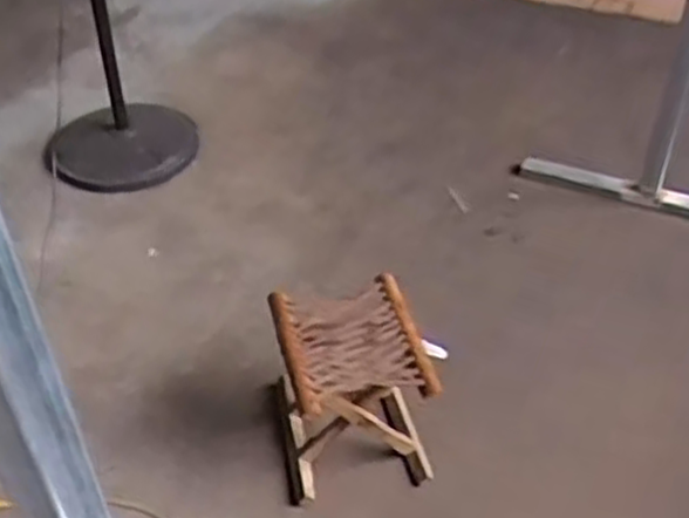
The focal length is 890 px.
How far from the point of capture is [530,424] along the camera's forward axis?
6.200 ft

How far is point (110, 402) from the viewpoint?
1.687 meters

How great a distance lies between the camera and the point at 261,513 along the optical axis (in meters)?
1.597

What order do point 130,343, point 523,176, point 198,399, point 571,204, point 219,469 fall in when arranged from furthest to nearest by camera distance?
point 523,176
point 571,204
point 130,343
point 198,399
point 219,469

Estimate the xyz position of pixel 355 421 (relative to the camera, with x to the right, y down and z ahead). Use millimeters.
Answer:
(20, 294, 1611)

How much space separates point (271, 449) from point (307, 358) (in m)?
0.241

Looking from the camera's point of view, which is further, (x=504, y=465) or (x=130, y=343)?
(x=130, y=343)

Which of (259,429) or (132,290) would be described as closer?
(259,429)

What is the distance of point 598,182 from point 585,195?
0.065m

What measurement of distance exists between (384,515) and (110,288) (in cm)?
85.8

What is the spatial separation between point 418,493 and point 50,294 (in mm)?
956

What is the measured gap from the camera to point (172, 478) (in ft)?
5.263

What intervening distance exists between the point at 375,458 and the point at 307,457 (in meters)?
0.128

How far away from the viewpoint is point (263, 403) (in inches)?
71.05

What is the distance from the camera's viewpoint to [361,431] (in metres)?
1.678

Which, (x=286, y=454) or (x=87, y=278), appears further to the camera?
(x=87, y=278)

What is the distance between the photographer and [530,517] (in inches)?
67.95

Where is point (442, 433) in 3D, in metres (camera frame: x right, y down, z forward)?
(0.192, 0.343, 1.766)

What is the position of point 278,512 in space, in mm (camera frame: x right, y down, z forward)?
(-120, 460, 1605)

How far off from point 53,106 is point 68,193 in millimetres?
255

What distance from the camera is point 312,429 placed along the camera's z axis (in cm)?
165.5

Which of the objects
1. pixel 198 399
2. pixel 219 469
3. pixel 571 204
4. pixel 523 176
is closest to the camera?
pixel 219 469

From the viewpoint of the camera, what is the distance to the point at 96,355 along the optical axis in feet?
6.629
